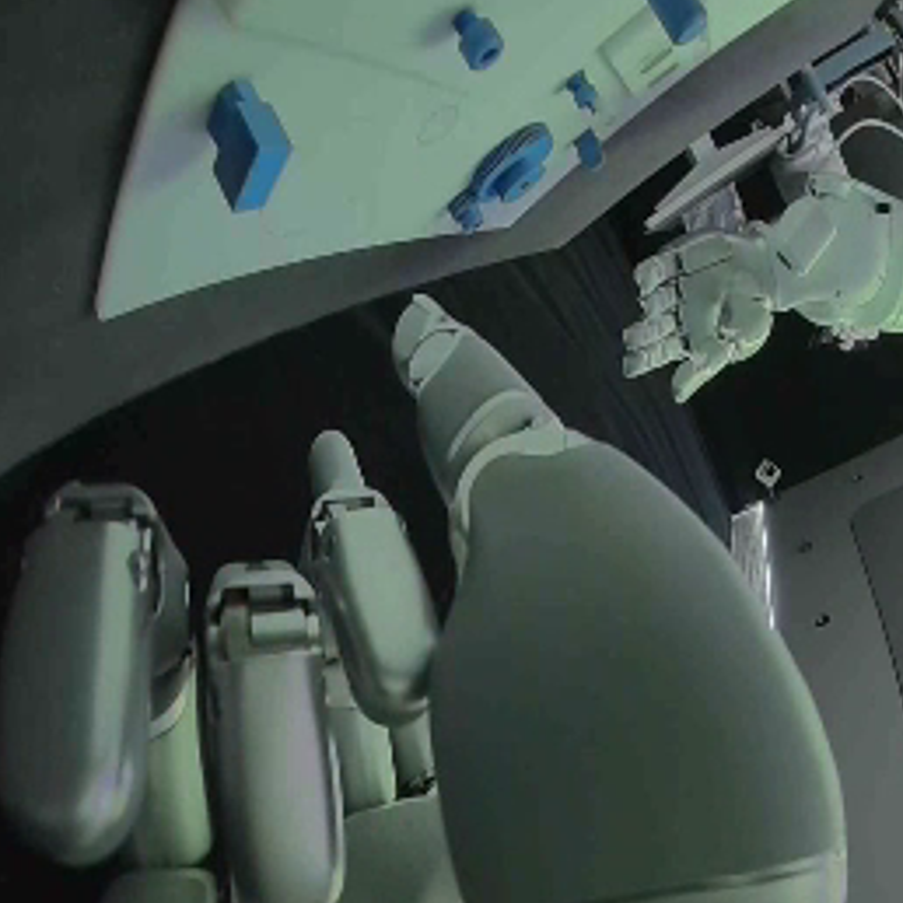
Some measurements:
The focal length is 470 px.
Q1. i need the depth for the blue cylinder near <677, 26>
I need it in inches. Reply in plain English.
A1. The blue cylinder near <677, 26> appears at a camera distance of 4.7 inches.

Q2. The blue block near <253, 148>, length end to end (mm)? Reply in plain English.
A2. The length of the blue block near <253, 148> is about 31 millimetres.

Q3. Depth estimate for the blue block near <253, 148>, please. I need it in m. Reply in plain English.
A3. The distance from the camera to the blue block near <253, 148> is 0.102 metres.

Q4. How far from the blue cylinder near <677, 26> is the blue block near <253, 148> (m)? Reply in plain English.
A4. The segment joining the blue block near <253, 148> and the blue cylinder near <677, 26> has a length of 0.140 metres.

